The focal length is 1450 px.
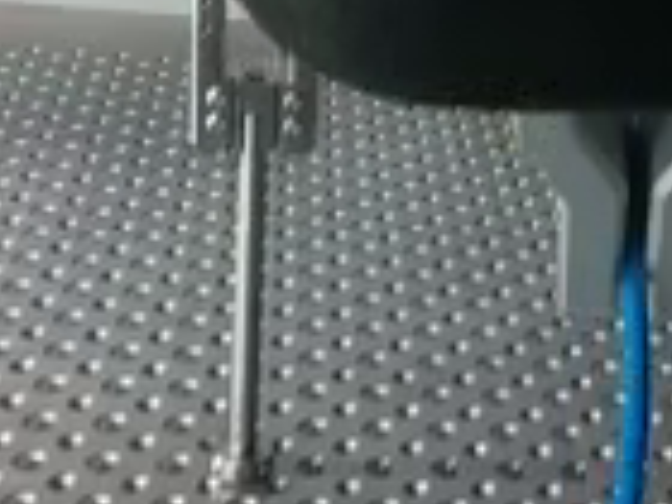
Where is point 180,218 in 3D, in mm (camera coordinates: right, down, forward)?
(-60, -13, 574)

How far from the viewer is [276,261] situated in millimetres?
548

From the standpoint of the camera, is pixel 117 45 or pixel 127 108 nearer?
pixel 127 108

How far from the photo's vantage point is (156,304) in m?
0.514

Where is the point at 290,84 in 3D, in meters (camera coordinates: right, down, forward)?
(-0.011, -0.043, 0.375)

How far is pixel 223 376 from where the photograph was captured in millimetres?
478

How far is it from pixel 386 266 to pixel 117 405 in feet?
0.439

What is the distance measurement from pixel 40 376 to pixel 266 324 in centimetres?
7.8

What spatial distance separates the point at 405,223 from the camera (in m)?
0.581

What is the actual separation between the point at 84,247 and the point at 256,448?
0.149 m

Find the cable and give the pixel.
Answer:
(626, 496)

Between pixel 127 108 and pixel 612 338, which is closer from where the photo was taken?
pixel 612 338

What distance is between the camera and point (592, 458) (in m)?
0.444

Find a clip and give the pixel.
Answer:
[247,266]

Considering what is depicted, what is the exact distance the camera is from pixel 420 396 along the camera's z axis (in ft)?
1.544

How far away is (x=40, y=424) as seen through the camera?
1.482 ft

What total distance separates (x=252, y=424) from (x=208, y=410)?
0.042m

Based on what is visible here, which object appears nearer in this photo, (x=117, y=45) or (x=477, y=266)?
(x=477, y=266)

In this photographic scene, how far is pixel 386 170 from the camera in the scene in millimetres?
627
